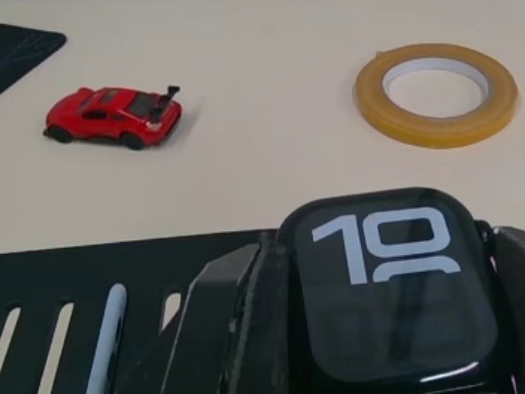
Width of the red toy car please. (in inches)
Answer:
1.6 inches
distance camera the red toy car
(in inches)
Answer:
16.5 inches
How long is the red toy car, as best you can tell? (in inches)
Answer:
3.9 inches
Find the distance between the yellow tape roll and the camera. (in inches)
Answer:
17.4 inches
